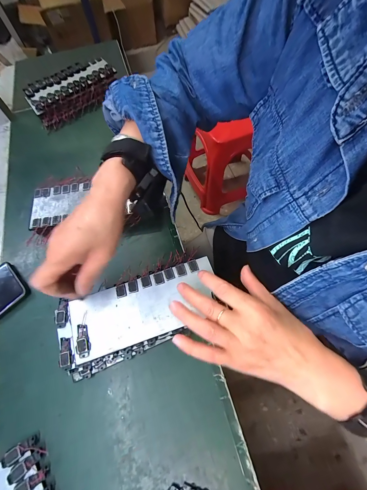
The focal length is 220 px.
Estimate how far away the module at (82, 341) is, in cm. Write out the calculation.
Endpoints: (82, 324), (82, 357)
Actual size ≈ 4.2 cm
Size in pixels = 357 - 324 = 33 px
Distance = focal length × actual size / size in pixels = 220 × 4.2 / 33 = 28.0 cm
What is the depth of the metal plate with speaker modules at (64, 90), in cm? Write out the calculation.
Endpoints: (34, 112), (113, 66)
Actual size ≈ 21.9 cm
Size in pixels = √((113 - 34)² + (112 - 66)²) = 91 px
Distance = focal length × actual size / size in pixels = 220 × 21.9 / 91 = 52.9 cm
